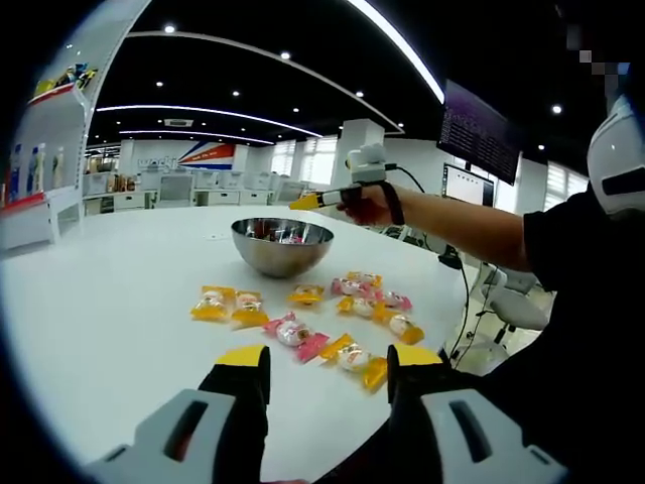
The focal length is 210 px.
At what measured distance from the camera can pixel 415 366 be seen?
7.6cm

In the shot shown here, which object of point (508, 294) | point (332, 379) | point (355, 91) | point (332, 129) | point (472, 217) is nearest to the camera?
point (332, 379)

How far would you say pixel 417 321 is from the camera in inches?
12.41

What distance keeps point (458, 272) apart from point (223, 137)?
23.641 feet

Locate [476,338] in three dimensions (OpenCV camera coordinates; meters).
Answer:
(1.178, 0.740, 1.281)

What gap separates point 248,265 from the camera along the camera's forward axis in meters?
0.423

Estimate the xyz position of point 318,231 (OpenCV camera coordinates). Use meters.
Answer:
(-0.021, -0.031, 0.459)

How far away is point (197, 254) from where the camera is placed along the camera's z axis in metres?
0.423

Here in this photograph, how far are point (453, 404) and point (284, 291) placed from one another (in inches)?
12.98

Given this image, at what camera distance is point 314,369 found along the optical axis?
0.200 meters

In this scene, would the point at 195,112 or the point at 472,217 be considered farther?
the point at 195,112

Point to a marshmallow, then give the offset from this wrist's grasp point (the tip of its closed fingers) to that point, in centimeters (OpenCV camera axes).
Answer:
(292, 332), offset (-3.9, 5.0, 10.6)

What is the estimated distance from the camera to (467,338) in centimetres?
131.6

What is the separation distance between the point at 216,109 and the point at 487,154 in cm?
526.5

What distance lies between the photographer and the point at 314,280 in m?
0.411

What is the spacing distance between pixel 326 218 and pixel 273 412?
3.456 feet

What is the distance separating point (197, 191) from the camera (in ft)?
6.566

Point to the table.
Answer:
(111, 303)

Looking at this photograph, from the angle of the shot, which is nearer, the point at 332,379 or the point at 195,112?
the point at 332,379
